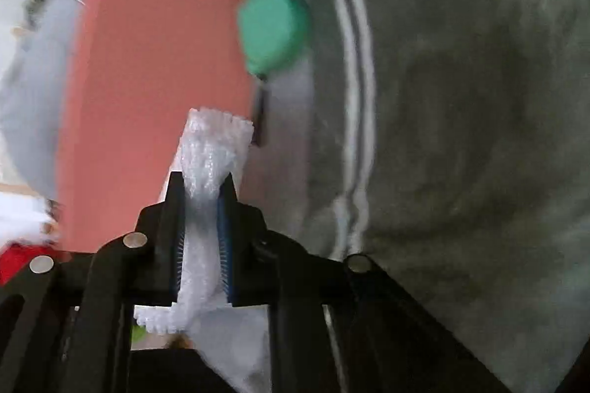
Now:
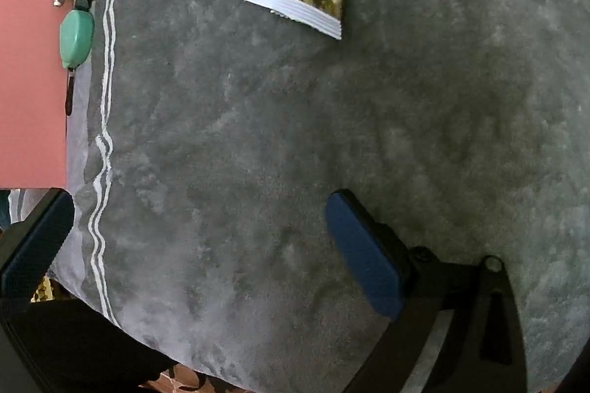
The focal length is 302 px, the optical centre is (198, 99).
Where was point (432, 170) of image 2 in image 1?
on the gripper
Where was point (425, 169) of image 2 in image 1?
on the gripper
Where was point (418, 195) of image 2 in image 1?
on the gripper
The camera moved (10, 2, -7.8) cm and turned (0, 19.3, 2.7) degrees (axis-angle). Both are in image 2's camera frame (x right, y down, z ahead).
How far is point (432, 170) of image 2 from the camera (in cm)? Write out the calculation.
Match in image 1: it moves with the camera, so can't triangulate
Depth ≈ 7.4 cm
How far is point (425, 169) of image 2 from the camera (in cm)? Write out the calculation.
Match in image 1: it moves with the camera, so can't triangulate
Depth ≈ 7.5 cm
